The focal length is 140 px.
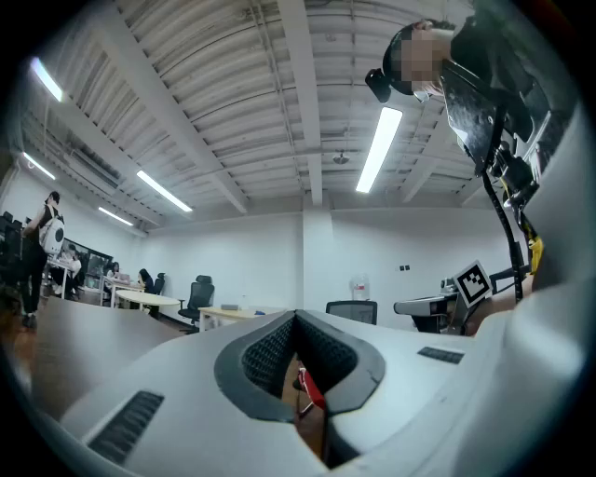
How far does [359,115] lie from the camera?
132.6 centimetres

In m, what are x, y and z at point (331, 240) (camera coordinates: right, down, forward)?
(0.589, 0.045, 2.428)

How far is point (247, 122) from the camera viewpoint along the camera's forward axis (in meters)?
1.450

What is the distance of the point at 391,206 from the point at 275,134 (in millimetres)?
2559

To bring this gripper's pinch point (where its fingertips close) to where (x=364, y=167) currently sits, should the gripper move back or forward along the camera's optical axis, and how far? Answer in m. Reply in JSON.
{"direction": "forward", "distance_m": 1.383}

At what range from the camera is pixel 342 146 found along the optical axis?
1790mm

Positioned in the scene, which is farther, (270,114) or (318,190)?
(318,190)

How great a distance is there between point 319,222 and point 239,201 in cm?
166.5

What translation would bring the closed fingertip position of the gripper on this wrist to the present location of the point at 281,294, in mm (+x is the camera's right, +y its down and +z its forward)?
(-295, 976, 2335)

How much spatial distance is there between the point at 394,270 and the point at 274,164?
282.4 centimetres

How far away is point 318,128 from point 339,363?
176.6cm

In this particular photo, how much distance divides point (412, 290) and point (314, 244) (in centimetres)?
201.6

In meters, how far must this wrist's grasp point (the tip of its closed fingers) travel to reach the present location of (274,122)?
2.079

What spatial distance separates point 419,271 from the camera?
2.133 m

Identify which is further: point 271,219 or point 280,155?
point 271,219

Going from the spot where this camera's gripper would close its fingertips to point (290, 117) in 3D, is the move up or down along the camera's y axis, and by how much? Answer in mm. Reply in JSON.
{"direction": "up", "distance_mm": 1552}

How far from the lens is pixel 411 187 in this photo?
2.127 m

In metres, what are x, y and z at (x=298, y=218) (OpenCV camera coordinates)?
(0.020, -0.411, 2.884)

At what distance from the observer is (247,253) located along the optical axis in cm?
280.1

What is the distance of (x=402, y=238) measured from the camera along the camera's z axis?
2.399m

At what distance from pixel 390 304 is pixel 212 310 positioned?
2792 mm

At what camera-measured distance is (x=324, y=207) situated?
265.7 centimetres

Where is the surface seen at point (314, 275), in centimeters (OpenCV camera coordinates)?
(27.7, 61.1, 226.5)

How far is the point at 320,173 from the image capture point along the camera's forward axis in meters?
1.929

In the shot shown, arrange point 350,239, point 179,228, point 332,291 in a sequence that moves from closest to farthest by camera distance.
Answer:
point 332,291, point 350,239, point 179,228

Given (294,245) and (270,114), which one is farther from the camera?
(294,245)

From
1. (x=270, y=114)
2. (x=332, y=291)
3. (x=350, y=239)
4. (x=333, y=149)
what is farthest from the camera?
(x=350, y=239)
